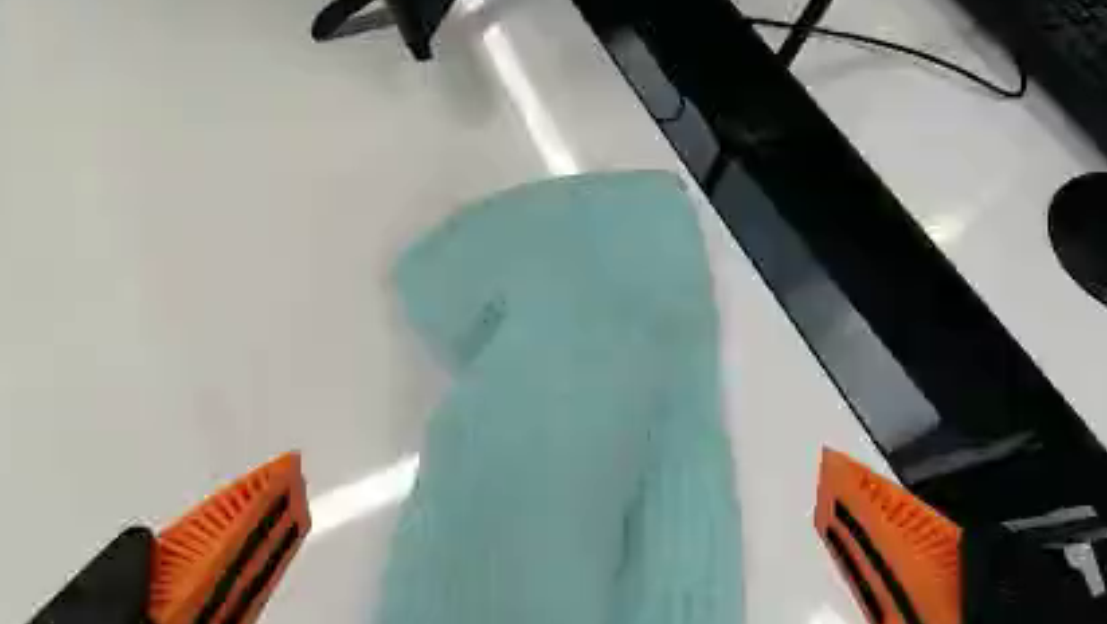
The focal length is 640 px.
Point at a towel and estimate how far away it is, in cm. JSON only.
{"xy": [560, 603], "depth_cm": 23.9}
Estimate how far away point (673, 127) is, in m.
0.383
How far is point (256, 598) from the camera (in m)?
0.157
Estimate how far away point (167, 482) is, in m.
0.285
